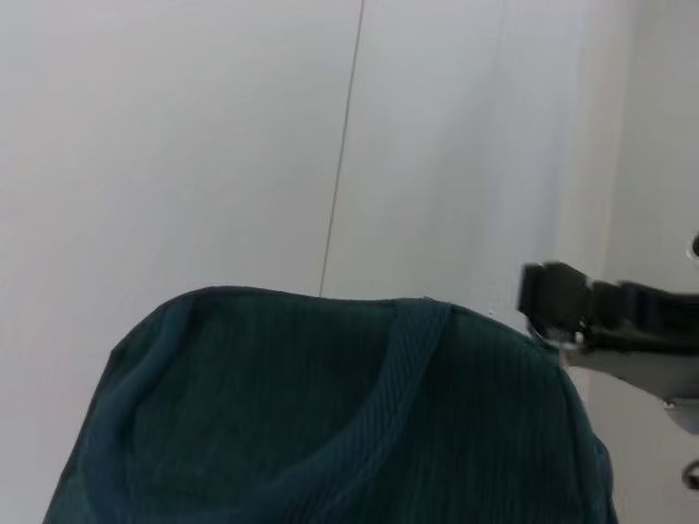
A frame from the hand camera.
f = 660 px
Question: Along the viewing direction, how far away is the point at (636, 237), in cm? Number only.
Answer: 162.4

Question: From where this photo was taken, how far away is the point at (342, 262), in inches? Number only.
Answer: 28.9

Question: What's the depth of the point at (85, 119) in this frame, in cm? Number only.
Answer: 47.2

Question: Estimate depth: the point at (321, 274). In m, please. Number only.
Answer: 0.706

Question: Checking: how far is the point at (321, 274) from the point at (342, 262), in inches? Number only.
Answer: 1.5

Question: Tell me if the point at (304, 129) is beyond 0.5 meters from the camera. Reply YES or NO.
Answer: YES

